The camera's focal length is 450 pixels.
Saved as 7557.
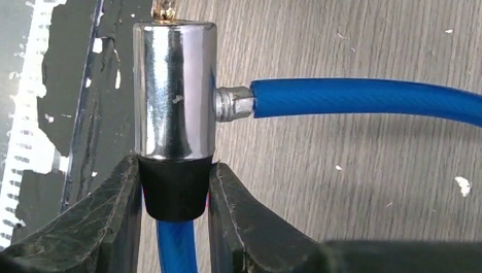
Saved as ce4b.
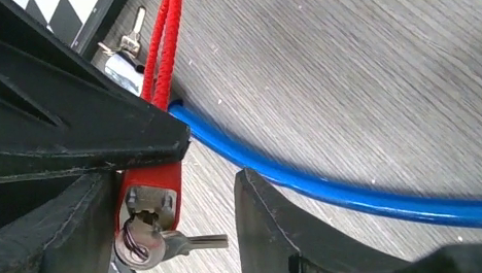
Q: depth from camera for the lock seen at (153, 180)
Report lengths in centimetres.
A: 12.6
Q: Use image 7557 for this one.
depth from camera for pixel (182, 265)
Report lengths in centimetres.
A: 14.5
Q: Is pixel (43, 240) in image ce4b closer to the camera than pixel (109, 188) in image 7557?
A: Yes.
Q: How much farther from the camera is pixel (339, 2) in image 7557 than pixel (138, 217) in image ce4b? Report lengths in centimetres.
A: 14.3
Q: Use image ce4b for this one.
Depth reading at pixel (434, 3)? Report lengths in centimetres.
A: 20.7
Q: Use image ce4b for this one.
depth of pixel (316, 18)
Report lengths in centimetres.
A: 23.9
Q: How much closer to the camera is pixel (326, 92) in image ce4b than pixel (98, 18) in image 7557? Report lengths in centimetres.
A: 8.4
